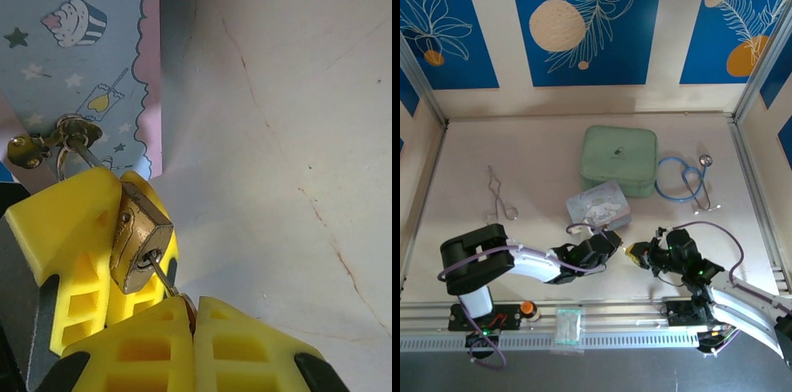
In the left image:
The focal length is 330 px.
Query: Please determine how far apart the tiny thin silvery key at pixel 163,278 and the tiny brass-gold block-shaped padlock at pixel 137,235 are. Measure in cm. Reply in plain English.
Result: Straight line: 2.0 cm.
Query: Please tell me the depth of the tiny brass-gold block-shaped padlock at pixel 137,235 as seen from the camera. Measure in cm. Reply in plain English.
Result: About 9.9 cm from the camera.
Query: depth from camera for the tiny thin silvery key at pixel 163,278
Measure in cm. Reply in plain English.
Result: I'd estimate 11.1 cm.
Query: The surface at 64,269 — depth (cm)? Reply in plain English.
Result: Its depth is about 9.3 cm.
Query: What's farther from the viewpoint: the surface at 154,260 or the surface at 175,50? Reply in plain English.
Result: The farther one is the surface at 175,50.
Query: Give me the depth of the surface at 267,163. Measure in cm. Reply in plain English.
Result: Approximately 12.2 cm.
